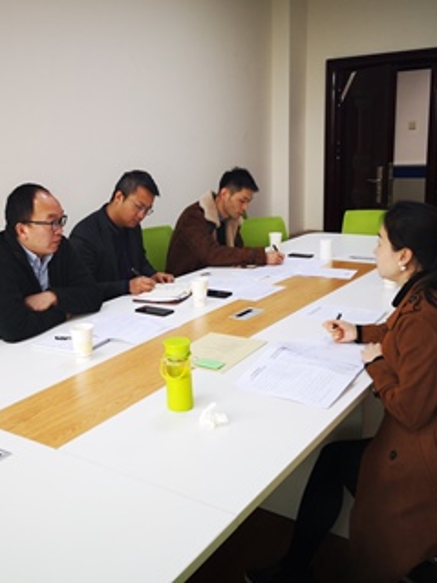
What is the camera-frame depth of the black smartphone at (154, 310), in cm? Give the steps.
Edges: (136, 308), (173, 313)
Actual span across the line of sight ≈ 15.3 cm
Span in pixels = √((173 − 136)² + (313 − 308)²) = 37 px
Focal length ≈ 640 px
Distance from the camera = focal length × actual span ÷ span in pixels = 640 × 15.3 ÷ 37 = 264.6 cm
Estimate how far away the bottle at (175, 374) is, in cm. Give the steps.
Edges: (175, 336), (179, 412)
Actual span across the line of sight ≈ 19.6 cm
Span in pixels = √((179 − 175)² + (412 − 336)²) = 76 px
Distance from the camera = focal length × actual span ÷ span in pixels = 640 × 19.6 ÷ 76 = 165.1 cm
